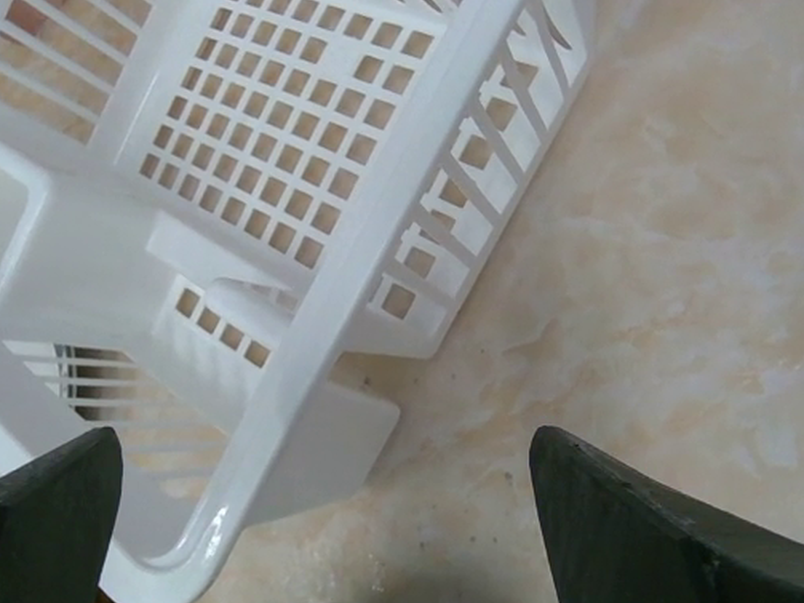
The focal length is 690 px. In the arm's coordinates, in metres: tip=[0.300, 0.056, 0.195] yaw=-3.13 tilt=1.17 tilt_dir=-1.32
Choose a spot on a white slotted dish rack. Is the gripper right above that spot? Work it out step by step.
White slotted dish rack: pixel (191, 186)
Where the gripper would land: (533, 478)
Error right in the image ~ -0.193 m
Error up in the image ~ 0.179 m
Image right, in the arm's axes = (cos(yaw), sin(yaw)) = (cos(-3.13), sin(-3.13)) = (-1.000, -0.012)
Image up, in the arm's axes = (-sin(yaw), cos(yaw)) = (0.012, -1.000)
Move = error right * image right + error up * image up = -0.193 * (-1.000, -0.012) + 0.179 * (0.012, -1.000) = (0.195, -0.177) m
Goal = tip + move = (0.300, 0.056) + (0.195, -0.177) = (0.495, -0.121) m
Length of the move = sqrt(0.195**2 + (-0.177)**2) = 0.263 m
Lined up (within 0.02 m)? 0.263 >= 0.02, so no
